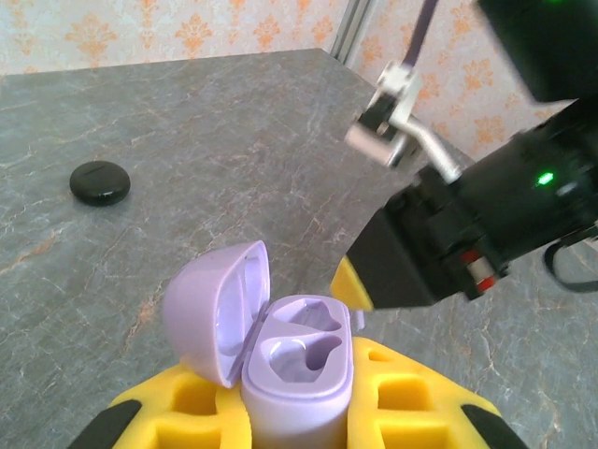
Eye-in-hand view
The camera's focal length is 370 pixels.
Tell me whether the black case @ (100, 182) is closer to the camera than the lid @ (217, 313).
No
From the camera's point of view, which is nearer: point (368, 327) or the pale lilac charging case @ (301, 348)? Answer in a sentence.
I'd say the pale lilac charging case @ (301, 348).
Relative to the camera, is point (513, 387) farther off than point (582, 224)?
Yes
what is distance of point (452, 112) to the camera
(in cm) Answer in a sentence.
Point (452, 112) sits about 66.7 centimetres away.
As seen in the photo, which lies farther from the camera: point (523, 353) or point (378, 353)? Tell me briefly.
Point (523, 353), I'd say.
